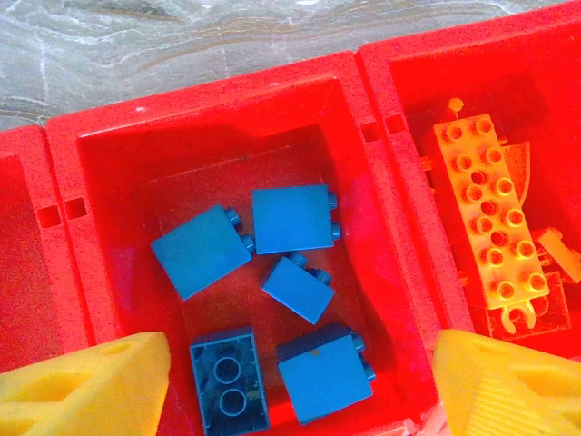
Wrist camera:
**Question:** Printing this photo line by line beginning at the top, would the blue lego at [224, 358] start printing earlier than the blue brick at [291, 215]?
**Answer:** No.

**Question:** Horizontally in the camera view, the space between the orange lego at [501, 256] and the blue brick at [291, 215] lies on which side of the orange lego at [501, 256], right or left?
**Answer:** Left.

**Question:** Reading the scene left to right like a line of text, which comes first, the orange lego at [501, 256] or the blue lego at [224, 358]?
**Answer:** The blue lego.

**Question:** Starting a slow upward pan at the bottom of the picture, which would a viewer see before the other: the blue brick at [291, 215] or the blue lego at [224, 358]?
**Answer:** The blue lego.

